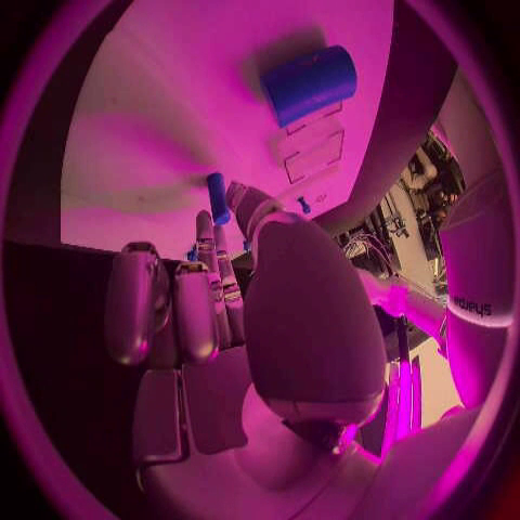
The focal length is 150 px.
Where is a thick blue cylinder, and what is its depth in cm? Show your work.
Pixel: (221, 216)
Endpoints: (213, 174), (222, 224)
Size in the image = √((222 - 213)² + (224 - 174)²) = 51 px
Physical size ≈ 4.3 cm
Depth = focal length × physical size / size in the image = 150 × 4.3 / 51 = 12.6 cm
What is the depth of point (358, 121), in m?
0.116
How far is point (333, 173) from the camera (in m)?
0.195
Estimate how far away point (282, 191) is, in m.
0.204
